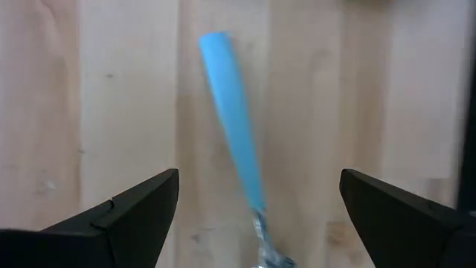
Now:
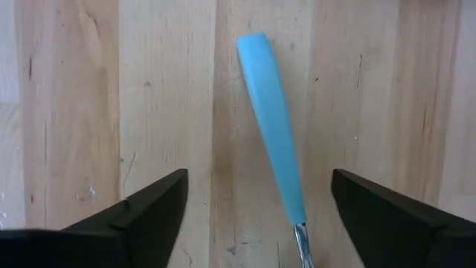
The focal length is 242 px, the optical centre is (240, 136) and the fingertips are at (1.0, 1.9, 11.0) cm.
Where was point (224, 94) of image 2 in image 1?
[187, 90]
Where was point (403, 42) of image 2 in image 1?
[346, 44]
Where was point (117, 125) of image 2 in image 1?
[78, 116]
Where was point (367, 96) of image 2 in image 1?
[318, 93]
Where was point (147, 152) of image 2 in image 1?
[110, 145]
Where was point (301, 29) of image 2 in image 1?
[258, 28]
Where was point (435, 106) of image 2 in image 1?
[376, 102]
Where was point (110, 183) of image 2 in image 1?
[70, 176]
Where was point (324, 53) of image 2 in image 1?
[279, 53]
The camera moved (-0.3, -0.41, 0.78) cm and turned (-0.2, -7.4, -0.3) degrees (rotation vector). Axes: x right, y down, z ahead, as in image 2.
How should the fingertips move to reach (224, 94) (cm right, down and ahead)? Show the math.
Same point in image 1: (187, 90)
Lens distortion: small
With the camera's turn undone = (187, 90) rotated by (0.2, 7.4, 0.3) degrees = (219, 90)
Disparity in x = 219 − 224 = -5 px, too small to triangulate
Estimated depth ≈ 11.4 cm
Right of the camera = (x − centre x) × depth / focal length = (224 − 240) × 11.4 / 242 = -0.8 cm
Down from the camera = (y − centre y) × depth / focal length = (94 − 136) × 11.4 / 242 = -2.0 cm
From the fingertips = (right, down, depth) − fingertips = (-0.8, -2.0, 11.4) − (1.0, 1.9, 11.0) = (-1.8, -3.9, 0.4) cm
Between the fingers? no
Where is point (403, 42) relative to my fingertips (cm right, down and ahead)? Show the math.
Same point in image 1: (346, 44)
Lens distortion: small
With the camera's turn undone = (346, 44) rotated by (0.2, 7.4, 0.3) degrees = (386, 37)
Disparity in x = 386 − 403 = -17 px
Pixels from centre = 386 − 240 = 146 px
Depth = (focal length × move right − pixels from centre × move ahead) / disparity = (242 × (-0.3) − 146 × 0.78) / (-17) = (-72.6 − 113.88) / (-17) = -186.48 / (-17) = 11.0 cm
Right of the camera = (x − centre x) × depth / focal length = (403 − 240) × 11.0 / 242 = 7.4 cm
Down from the camera = (y − centre y) × depth / focal length = (42 − 136) × 11.0 / 242 = -4.3 cm
From the fingertips = (right, down, depth) − fingertips = (7.4, -4.3, 11.0) − (1.0, 1.9, 11.0) = (6.4, -6.2, 0.0) cm
Between the fingers? no
